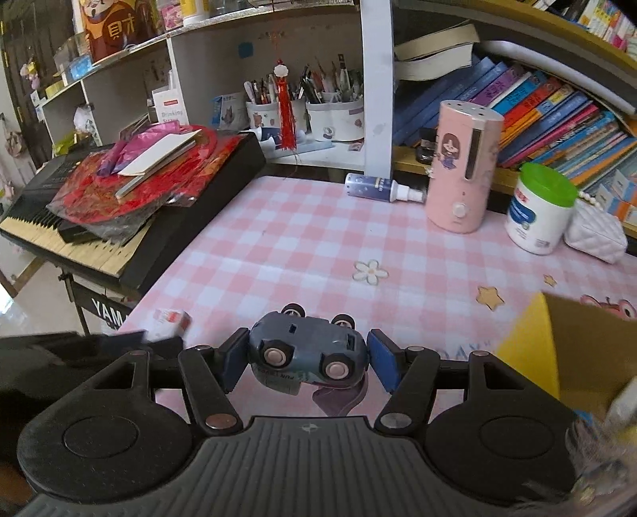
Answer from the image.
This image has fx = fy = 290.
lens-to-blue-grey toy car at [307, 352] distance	11 centimetres
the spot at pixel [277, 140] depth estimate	57 centimetres
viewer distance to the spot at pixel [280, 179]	49 centimetres
